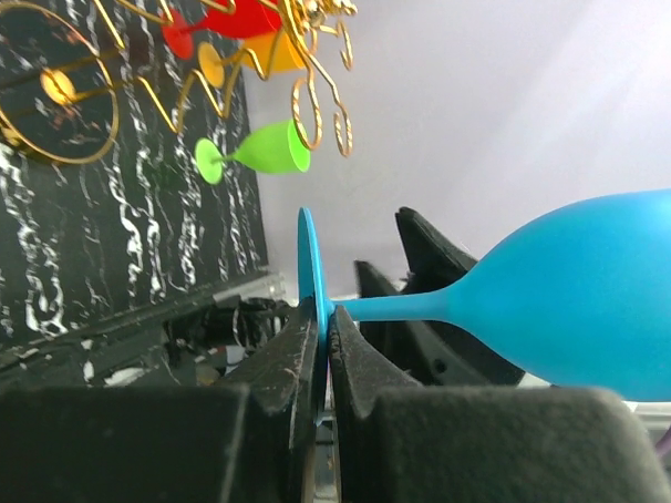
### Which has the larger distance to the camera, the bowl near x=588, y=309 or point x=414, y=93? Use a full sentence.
Of the bowl near x=588, y=309 and point x=414, y=93, the one with the larger depth is point x=414, y=93.

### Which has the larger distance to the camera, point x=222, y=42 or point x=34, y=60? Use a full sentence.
Of point x=222, y=42 and point x=34, y=60, the one with the larger depth is point x=222, y=42.

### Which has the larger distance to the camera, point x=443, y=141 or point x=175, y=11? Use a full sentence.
Of point x=443, y=141 and point x=175, y=11, the one with the larger depth is point x=443, y=141.

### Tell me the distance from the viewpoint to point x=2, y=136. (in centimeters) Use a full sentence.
Relative to the camera, point x=2, y=136 sits at a depth of 40 cm.

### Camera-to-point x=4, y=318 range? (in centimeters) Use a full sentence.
The camera's distance to point x=4, y=318 comes out to 38 cm.

